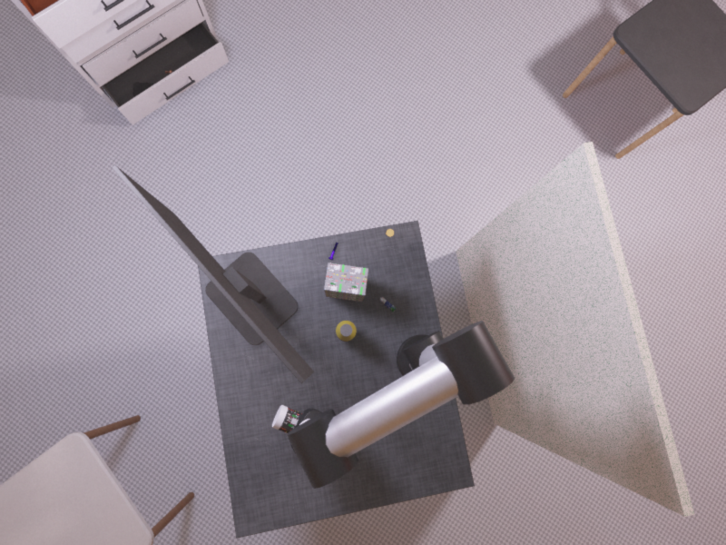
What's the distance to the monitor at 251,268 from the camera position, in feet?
About 4.3 feet.
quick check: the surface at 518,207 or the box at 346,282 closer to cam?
The box at 346,282.
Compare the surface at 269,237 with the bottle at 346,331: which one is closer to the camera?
The bottle at 346,331.
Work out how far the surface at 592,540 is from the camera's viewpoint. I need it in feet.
About 6.5 feet.
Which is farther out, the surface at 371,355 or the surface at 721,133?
The surface at 721,133.
